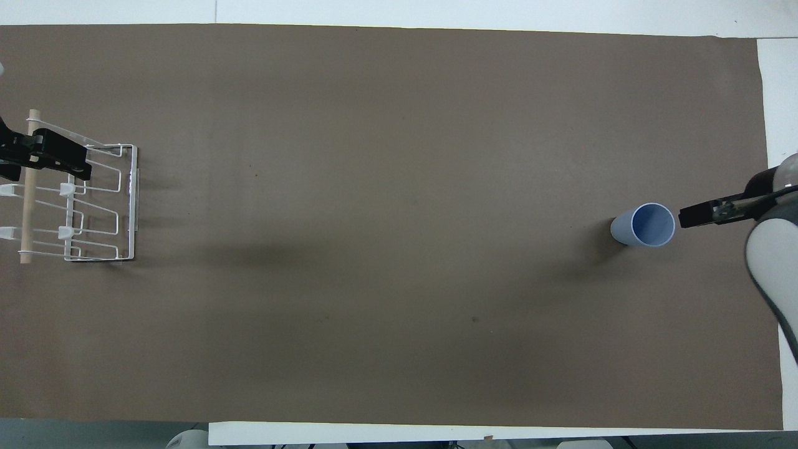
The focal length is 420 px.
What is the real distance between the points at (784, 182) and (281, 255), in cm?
76.4
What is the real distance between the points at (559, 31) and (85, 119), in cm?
99.9
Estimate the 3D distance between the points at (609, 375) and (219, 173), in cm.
86.6
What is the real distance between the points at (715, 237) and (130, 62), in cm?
124.4
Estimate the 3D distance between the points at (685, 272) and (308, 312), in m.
0.755
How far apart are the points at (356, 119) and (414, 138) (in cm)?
12.6
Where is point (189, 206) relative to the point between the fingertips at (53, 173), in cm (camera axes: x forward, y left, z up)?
29.6, -3.2, -3.0
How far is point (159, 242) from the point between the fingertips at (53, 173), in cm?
30.8
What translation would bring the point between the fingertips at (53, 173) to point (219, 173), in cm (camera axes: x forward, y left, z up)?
29.8, -9.1, 3.6
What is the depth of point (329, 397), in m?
0.817
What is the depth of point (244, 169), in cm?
85.8
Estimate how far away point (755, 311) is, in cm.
84.3
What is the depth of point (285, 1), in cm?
89.1
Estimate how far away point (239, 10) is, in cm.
88.8
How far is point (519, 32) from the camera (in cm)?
88.5
